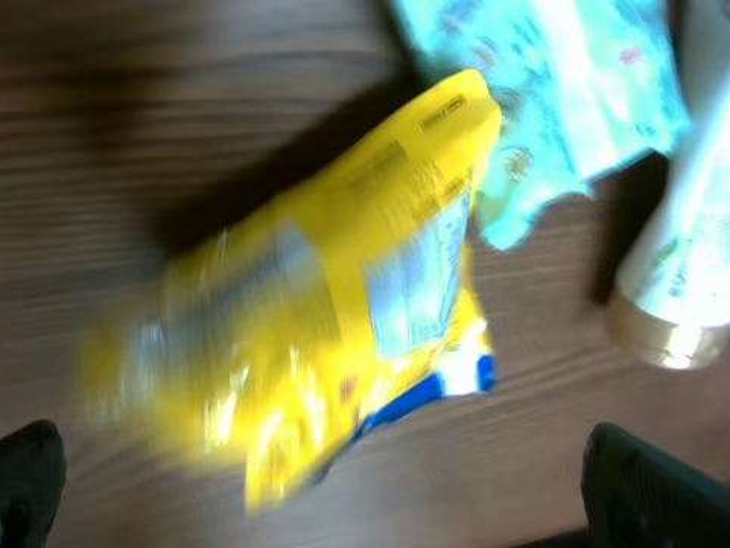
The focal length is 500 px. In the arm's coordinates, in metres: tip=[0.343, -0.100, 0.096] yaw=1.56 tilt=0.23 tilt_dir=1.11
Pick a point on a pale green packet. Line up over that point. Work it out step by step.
Pale green packet: pixel (569, 55)
Where the gripper would land: (272, 281)
Offset right in the picture ≈ 0.086 m
Offset up in the picture ≈ 0.060 m
Picture right, in the arm's axes = (cos(yaw), sin(yaw)) = (cos(1.56), sin(1.56)) = (0.011, 1.000)
Picture up, in the arm's axes = (-sin(yaw), cos(yaw)) = (-1.000, 0.011)
Move = offset right * picture right + offset up * picture up = 0.086 * (0.011, 1.000) + 0.060 * (-1.000, 0.011) = (-0.059, 0.087) m
New position = tip + move = (0.343, -0.100) + (-0.059, 0.087) = (0.284, -0.013) m
Length of the move = sqrt((-0.059)^2 + 0.087^2) = 0.105 m
Lined up already (within 0.02 m)? 0.105 >= 0.02, so no
